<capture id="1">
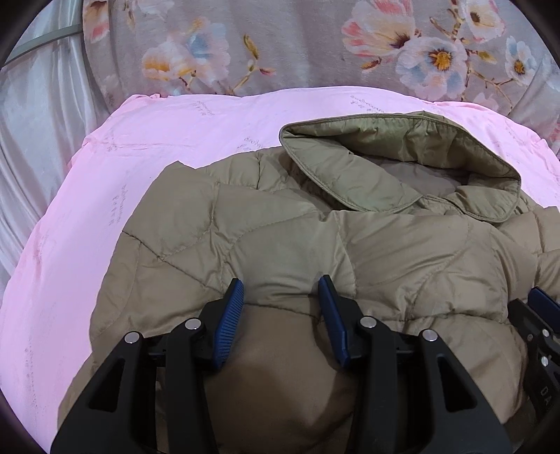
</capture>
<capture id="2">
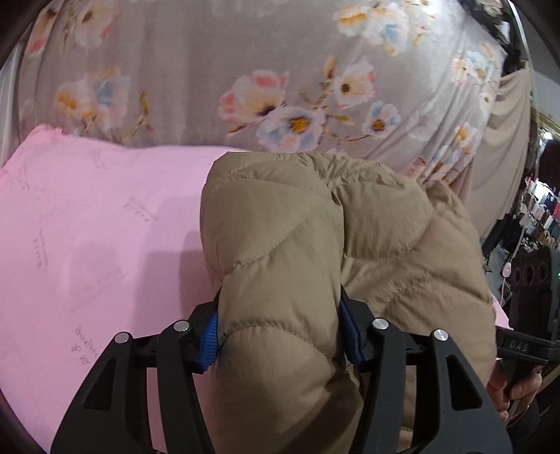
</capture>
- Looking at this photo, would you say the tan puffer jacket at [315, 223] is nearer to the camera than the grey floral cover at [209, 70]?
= yes
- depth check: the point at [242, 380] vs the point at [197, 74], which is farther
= point at [197, 74]
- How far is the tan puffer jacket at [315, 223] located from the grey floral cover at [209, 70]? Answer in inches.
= 20.7
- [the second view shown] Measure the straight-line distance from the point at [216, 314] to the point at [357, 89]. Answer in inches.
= 28.3
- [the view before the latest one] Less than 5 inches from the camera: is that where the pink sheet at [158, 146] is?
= no
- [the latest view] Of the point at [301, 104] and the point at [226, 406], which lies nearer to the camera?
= point at [226, 406]
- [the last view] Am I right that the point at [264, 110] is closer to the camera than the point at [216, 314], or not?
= no
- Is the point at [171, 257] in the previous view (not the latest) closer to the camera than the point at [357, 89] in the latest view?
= yes
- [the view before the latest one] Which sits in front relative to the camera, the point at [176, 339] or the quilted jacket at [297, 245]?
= point at [176, 339]
